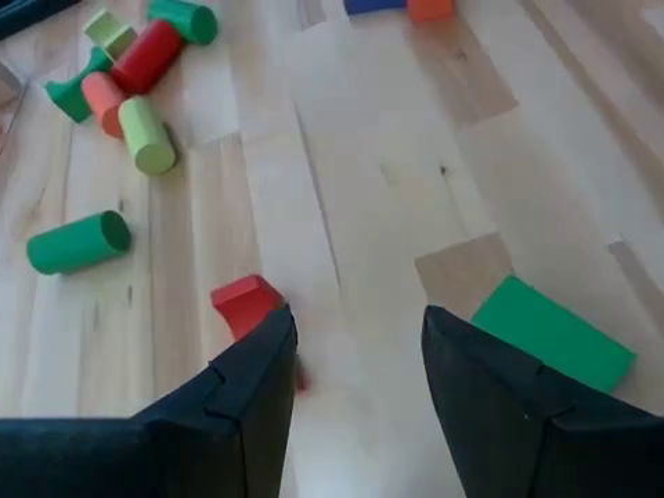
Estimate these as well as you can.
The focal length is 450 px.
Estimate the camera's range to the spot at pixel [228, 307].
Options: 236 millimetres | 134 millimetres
236 millimetres

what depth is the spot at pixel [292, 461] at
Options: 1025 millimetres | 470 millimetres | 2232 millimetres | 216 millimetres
216 millimetres

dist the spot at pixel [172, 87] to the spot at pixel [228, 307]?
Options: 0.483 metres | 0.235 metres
0.235 metres

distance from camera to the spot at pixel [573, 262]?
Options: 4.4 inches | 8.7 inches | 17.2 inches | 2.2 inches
8.7 inches

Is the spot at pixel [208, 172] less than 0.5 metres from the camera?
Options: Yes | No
Yes

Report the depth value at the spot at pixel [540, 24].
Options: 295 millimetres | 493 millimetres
295 millimetres

